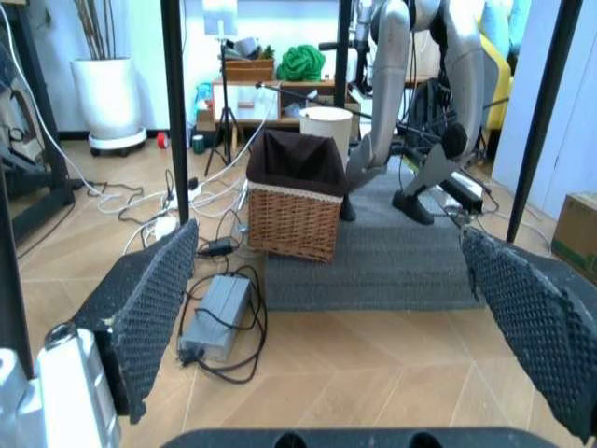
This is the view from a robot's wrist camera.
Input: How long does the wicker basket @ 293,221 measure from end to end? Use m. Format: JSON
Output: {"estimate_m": 0.282}
